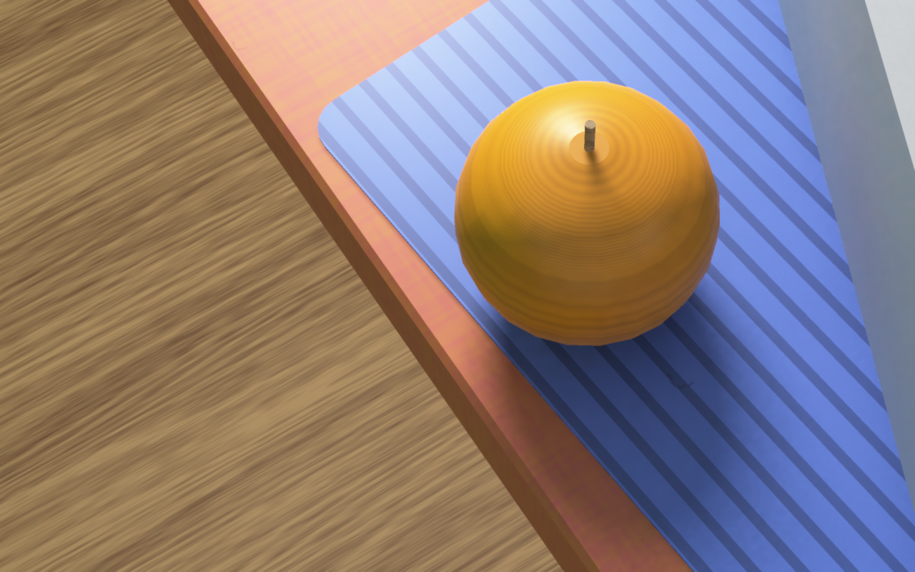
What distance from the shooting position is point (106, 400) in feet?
4.484

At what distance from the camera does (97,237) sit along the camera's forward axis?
4.705ft

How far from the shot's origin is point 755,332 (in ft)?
1.582

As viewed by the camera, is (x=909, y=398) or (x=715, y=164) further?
(x=715, y=164)

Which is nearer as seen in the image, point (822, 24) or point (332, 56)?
point (822, 24)

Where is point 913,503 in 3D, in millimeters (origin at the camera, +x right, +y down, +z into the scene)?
(113, 54, 456)

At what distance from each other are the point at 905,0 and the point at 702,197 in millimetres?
67

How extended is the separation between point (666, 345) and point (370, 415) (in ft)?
2.896

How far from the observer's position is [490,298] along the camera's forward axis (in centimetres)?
45.8

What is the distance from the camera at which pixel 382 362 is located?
4.503 ft

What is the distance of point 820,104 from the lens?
0.498 metres

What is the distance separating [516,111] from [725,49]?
9.8cm

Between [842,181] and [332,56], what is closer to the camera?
[842,181]

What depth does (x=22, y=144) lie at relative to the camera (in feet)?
4.848

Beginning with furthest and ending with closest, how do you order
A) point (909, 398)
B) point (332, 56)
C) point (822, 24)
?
point (332, 56) → point (822, 24) → point (909, 398)

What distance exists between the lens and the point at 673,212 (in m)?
0.438

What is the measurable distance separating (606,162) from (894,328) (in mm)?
84

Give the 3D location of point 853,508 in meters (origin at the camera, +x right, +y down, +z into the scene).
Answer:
(0.099, 0.056, 0.458)

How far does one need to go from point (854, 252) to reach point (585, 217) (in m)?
0.089

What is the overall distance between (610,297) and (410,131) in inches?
4.04

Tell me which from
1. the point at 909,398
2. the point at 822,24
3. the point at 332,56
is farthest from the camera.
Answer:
the point at 332,56

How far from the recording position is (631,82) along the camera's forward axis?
521 mm

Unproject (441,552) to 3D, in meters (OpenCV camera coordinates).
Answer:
(-0.011, 0.189, 1.300)
